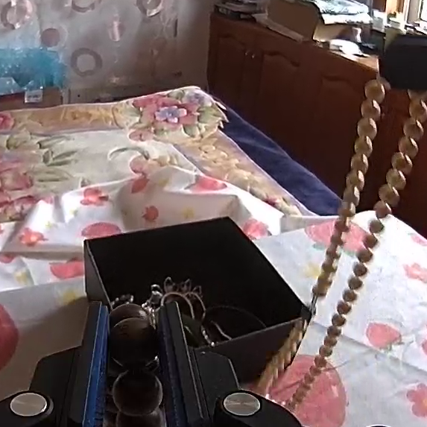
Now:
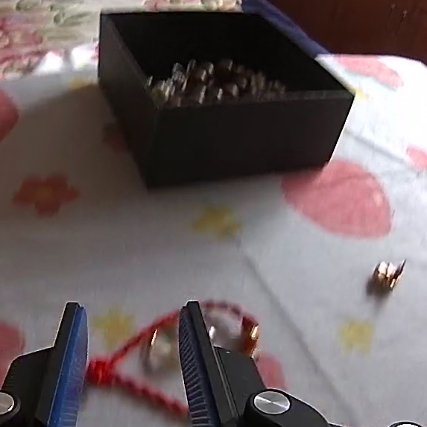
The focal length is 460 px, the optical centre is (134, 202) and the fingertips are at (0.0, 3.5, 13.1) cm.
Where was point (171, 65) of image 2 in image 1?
[149, 286]
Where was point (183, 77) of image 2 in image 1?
[161, 297]
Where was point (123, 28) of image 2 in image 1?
[99, 256]
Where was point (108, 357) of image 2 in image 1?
out of view
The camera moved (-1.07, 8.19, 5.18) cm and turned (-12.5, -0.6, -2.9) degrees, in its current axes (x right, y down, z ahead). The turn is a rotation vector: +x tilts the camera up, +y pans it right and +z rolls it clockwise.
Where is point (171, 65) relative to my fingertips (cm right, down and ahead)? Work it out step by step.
Match in image 1: (149, 286)
Lens distortion: small
With the camera's turn undone = (149, 286) rotated by (12.5, 0.6, 2.9) degrees = (152, 186)
Shift in y = 186 - 65 = 121 px
Pixels from centre = 186 - 202 = -16 px
Depth = (focal length * move down - pixels from centre * move ahead) / shift = (460 * 8.19 - (-16) * 5.18) / 121 = (3767.4 - (-82.88)) / 121 = 3850.28 / 121 = 31.8 cm
Right of the camera ~ 2.7 cm
Down from the camera ~ -9.8 cm
Offset = (right, down, depth) - fingertips = (2.7, -9.8, 31.8) - (0.0, 3.5, 13.1) = (2.7, -13.3, 18.7) cm
Would the fingertips close on that exact spot? no
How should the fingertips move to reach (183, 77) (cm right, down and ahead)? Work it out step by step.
Match in image 1: (161, 297)
Lens distortion: small
With the camera's turn undone = (161, 297) rotated by (12.5, 0.6, 2.9) degrees = (163, 197)
Shift in y = 197 - 77 = 120 px
Pixels from centre = 197 - 202 = -5 px
Depth = (focal length * move down - pixels from centre * move ahead) / shift = (460 * 8.19 - (-5) * 5.18) / 120 = (3767.4 - (-25.9)) / 120 = 3793.3 / 120 = 31.6 cm
Right of the camera ~ 3.5 cm
Down from the camera ~ -8.8 cm
Offset = (right, down, depth) - fingertips = (3.5, -8.8, 31.6) - (0.0, 3.5, 13.1) = (3.5, -12.3, 18.5) cm
Would the fingertips close on that exact spot? no
